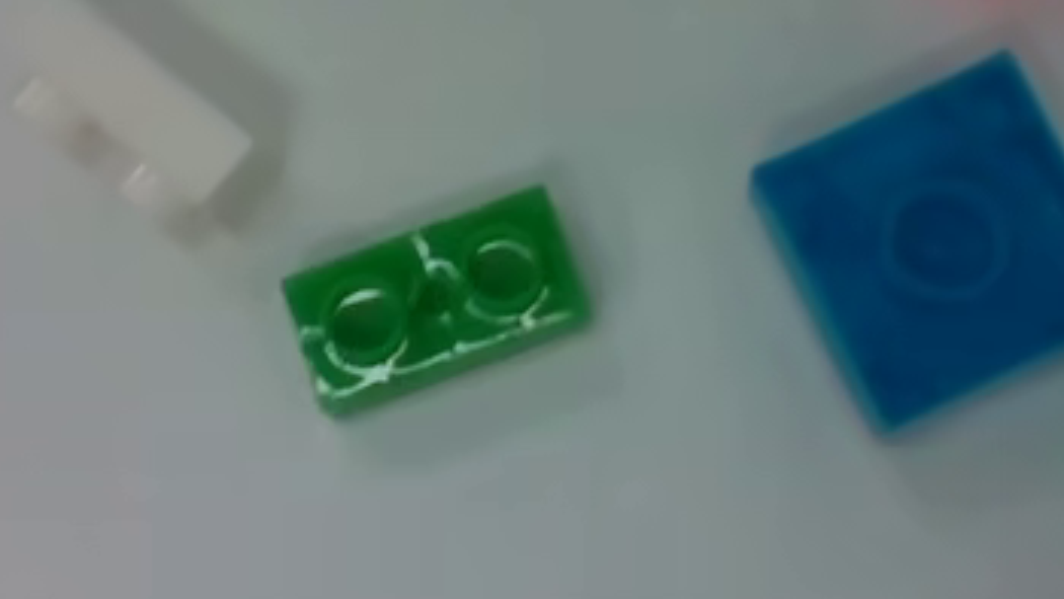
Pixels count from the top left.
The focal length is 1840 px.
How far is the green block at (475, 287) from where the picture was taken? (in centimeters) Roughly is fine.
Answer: around 20 cm
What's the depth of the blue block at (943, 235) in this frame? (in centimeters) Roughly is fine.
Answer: around 20 cm
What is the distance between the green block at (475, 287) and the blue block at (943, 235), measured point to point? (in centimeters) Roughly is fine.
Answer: around 5 cm
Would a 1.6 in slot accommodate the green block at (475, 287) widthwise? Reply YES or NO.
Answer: YES
